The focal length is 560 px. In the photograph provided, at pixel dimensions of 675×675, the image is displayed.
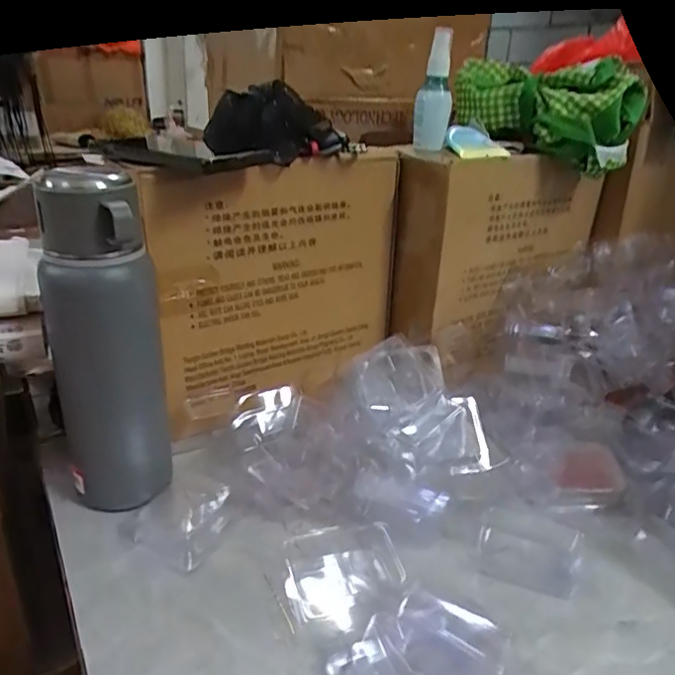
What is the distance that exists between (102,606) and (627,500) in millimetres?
455

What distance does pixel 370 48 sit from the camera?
764mm

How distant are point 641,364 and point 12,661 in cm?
80.4

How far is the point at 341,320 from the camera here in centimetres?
65.5

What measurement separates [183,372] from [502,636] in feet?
1.196

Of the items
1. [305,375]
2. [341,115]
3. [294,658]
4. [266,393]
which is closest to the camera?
[294,658]

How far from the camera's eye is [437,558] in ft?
1.487

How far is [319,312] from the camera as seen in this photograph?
0.634 m

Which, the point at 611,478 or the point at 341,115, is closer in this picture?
the point at 611,478

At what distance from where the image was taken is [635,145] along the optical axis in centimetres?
69.0

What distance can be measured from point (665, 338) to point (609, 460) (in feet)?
0.737

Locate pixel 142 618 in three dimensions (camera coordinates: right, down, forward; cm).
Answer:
(-13.8, 19.9, 40.0)

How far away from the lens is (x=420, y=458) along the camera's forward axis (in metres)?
0.504

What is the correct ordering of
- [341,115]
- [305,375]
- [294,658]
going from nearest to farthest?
[294,658], [305,375], [341,115]

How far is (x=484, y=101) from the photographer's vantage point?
67.7 cm

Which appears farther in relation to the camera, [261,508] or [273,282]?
[273,282]

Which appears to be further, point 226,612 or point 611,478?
point 611,478

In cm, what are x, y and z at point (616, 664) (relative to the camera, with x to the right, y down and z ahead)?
(18.5, 21.8, 37.6)

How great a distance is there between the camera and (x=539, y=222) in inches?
26.90

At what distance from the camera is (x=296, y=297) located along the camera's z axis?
61.0 centimetres

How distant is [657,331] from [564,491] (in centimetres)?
25.9

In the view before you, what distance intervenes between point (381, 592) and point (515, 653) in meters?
0.098

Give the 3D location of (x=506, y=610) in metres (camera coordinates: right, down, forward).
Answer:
(0.124, 0.200, 0.414)
